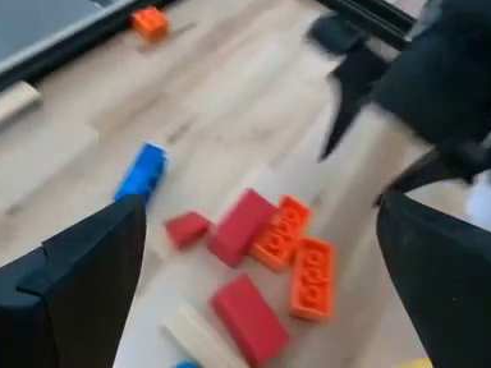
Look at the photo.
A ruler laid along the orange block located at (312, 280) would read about 69 mm.
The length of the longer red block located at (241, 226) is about 66 mm.
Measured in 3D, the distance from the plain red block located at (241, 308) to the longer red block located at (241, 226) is 68 mm.
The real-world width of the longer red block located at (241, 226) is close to 31 mm.
